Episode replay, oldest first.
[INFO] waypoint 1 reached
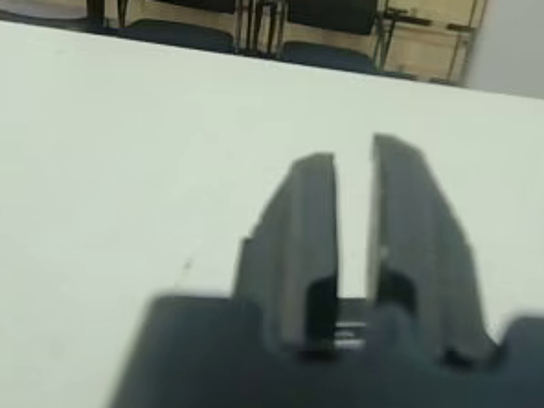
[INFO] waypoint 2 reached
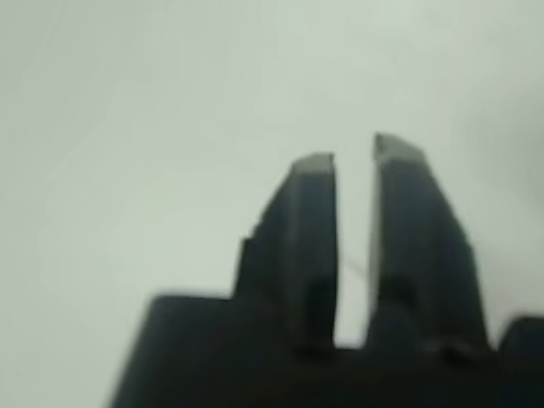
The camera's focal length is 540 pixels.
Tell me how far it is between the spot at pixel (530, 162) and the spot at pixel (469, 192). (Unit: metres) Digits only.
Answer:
0.019
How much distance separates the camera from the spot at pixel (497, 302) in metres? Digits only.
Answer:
0.154
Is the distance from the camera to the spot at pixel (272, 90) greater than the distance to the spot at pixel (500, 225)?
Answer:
yes
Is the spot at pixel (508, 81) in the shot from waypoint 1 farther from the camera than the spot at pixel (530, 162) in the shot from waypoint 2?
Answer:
yes
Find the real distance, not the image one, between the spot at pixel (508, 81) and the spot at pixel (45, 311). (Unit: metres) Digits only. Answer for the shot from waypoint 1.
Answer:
2.616
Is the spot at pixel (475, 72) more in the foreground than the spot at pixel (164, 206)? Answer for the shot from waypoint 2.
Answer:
yes
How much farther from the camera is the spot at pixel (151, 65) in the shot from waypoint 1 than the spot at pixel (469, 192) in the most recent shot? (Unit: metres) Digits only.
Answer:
0.411
